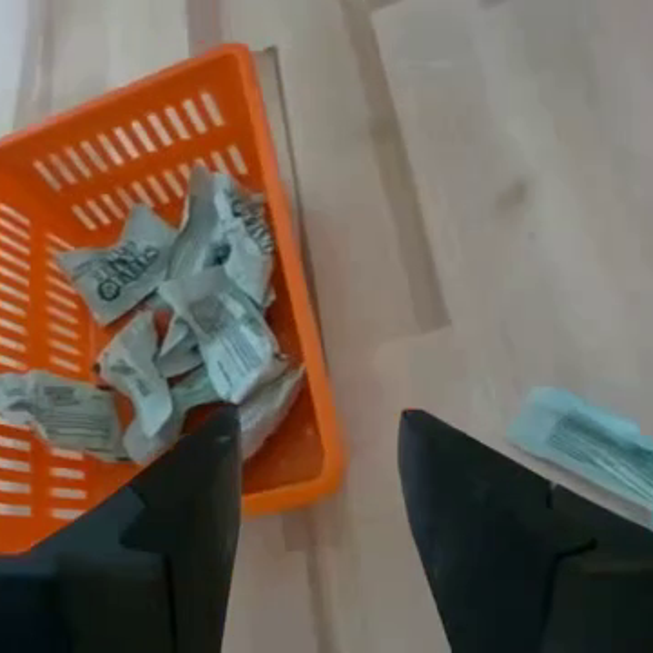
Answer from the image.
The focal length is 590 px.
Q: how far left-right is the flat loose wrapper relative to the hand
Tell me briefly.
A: Just about 3.6 inches right.
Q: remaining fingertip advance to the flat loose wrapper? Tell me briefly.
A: 1.7 inches.
